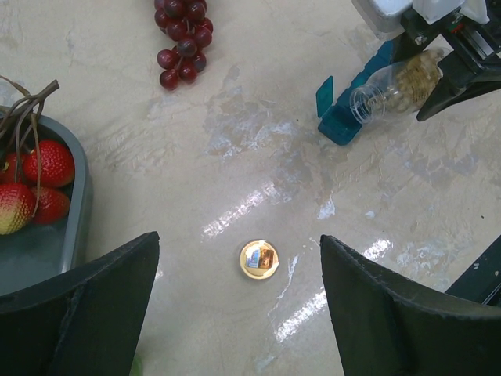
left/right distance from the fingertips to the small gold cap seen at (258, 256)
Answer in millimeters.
Right 12 millimeters
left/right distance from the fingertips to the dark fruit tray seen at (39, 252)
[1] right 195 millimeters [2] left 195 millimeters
2
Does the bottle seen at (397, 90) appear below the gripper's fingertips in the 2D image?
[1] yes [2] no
2
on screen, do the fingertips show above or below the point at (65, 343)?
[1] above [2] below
1
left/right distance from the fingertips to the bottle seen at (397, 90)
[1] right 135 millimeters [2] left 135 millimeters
1
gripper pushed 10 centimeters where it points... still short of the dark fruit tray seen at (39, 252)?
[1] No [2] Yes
1
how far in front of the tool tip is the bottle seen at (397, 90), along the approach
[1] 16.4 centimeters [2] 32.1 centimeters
1
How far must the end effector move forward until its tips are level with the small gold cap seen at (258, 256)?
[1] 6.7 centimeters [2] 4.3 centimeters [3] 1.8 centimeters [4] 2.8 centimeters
1
